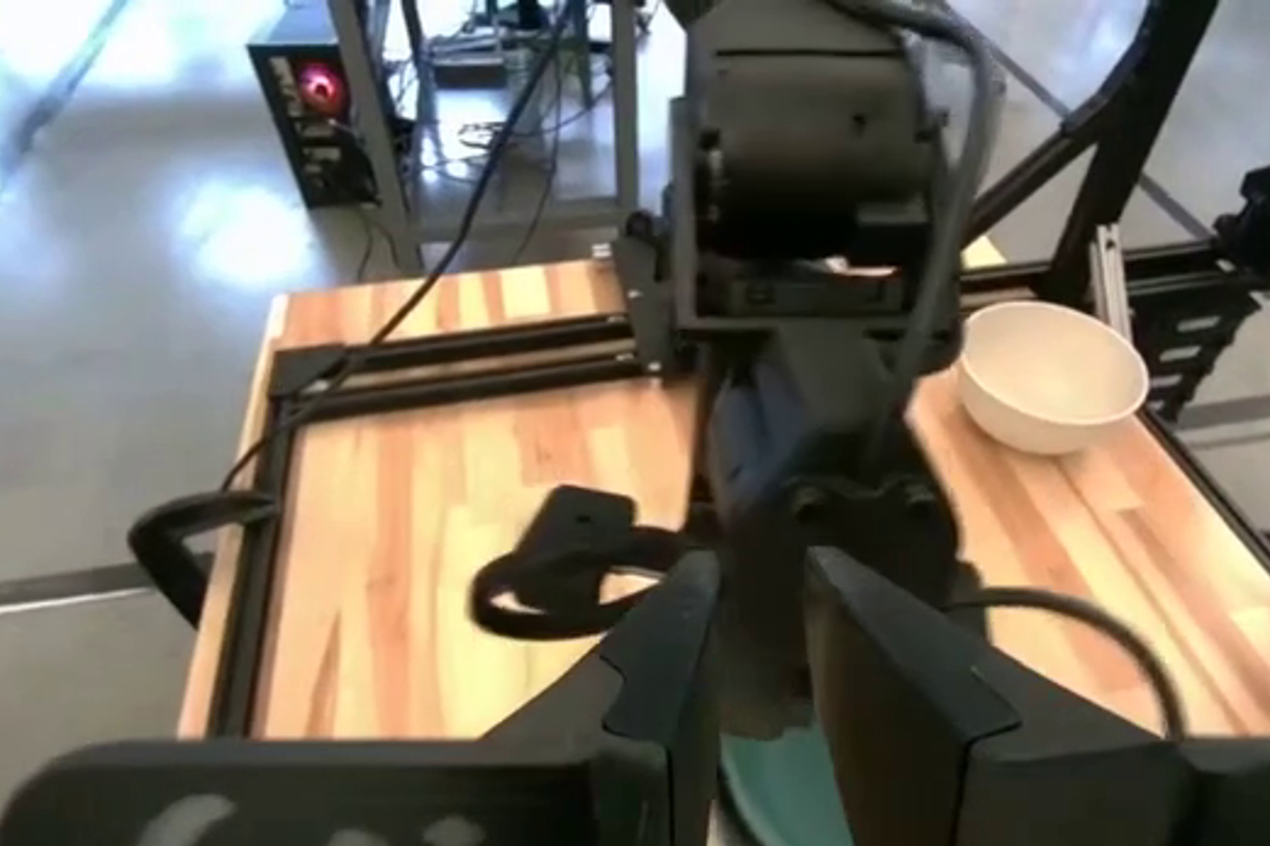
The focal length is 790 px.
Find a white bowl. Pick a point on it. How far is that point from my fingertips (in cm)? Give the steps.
Where the fingertips would meet: at (758, 584), depth ≈ 11.0 cm
White bowl: at (1051, 369), depth ≈ 69.3 cm
Forward = object depth − fingertip depth = 69.3 − 11.0 = 58.3 cm
Right of the fingertips ≈ 31.3 cm
Down from the fingertips ≈ -8.7 cm
Straight-line distance = √(forward² + right² + down²) = √(58.3² + 31.3² + (-8.7)²) = 66.7 cm
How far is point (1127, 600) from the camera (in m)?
0.57
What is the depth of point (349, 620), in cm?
55.3
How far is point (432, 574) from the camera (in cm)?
57.9
